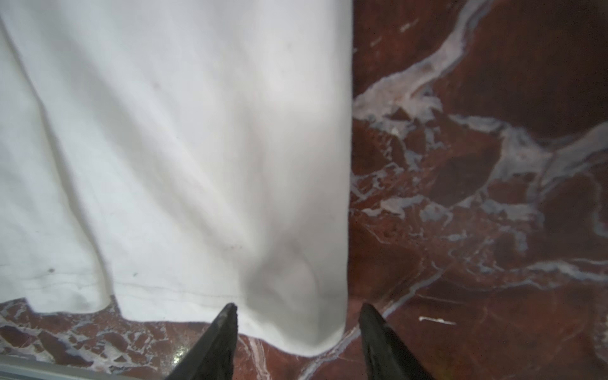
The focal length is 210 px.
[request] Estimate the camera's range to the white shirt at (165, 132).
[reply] Approximately 85 mm
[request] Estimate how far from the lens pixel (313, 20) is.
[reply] Approximately 71 mm
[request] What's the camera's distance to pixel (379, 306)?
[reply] Approximately 108 mm
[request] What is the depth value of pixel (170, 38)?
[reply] Approximately 76 mm
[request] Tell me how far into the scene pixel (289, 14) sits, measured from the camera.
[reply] Approximately 71 mm
